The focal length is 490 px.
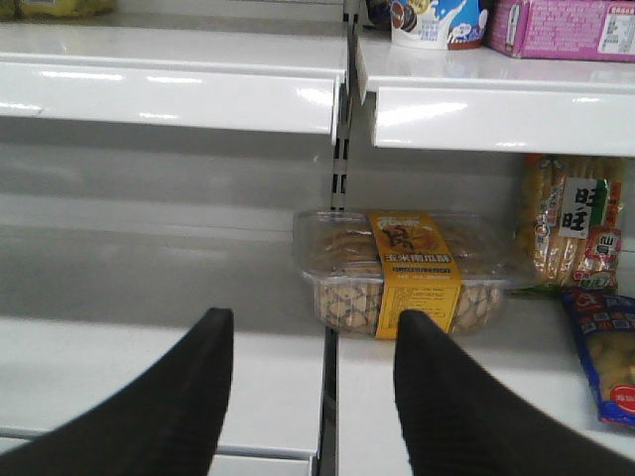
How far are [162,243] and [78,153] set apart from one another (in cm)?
16.4

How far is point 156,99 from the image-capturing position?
0.260m

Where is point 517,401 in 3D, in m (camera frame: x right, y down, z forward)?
(0.033, 0.029, 0.080)

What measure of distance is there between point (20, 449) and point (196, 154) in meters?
0.617

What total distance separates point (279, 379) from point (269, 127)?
0.937ft

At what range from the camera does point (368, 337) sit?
1.690 ft

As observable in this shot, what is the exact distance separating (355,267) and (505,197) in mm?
279

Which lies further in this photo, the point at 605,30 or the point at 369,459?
the point at 369,459

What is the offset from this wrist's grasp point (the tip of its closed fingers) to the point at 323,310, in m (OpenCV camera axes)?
(0.008, 0.063, 0.385)

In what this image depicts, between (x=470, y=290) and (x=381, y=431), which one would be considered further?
(x=470, y=290)

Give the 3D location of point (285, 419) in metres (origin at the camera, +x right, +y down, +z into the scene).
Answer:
(-0.026, 0.171, 0.421)

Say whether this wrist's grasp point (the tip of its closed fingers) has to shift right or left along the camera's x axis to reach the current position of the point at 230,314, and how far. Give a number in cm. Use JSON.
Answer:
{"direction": "left", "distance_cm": 2.0}

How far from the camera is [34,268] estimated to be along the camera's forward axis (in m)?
0.625

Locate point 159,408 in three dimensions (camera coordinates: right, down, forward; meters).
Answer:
(-0.024, 0.028, 0.074)

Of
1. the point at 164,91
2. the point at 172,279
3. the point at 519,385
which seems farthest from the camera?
the point at 172,279

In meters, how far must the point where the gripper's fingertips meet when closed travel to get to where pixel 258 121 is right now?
0.164

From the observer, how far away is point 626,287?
2.041ft

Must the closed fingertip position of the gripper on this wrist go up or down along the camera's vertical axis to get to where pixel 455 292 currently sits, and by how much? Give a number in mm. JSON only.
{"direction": "down", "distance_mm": 37}

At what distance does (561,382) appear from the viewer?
46.8cm

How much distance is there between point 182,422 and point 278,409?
1.242 ft

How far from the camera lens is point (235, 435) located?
0.406 meters

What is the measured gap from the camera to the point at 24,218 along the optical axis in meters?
0.714

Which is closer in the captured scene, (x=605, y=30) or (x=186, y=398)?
(x=186, y=398)

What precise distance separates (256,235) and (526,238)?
1.163 ft

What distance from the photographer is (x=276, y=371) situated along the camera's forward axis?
472 mm

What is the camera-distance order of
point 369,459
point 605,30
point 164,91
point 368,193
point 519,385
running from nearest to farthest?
point 164,91 → point 605,30 → point 369,459 → point 519,385 → point 368,193

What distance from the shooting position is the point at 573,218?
57.1 centimetres
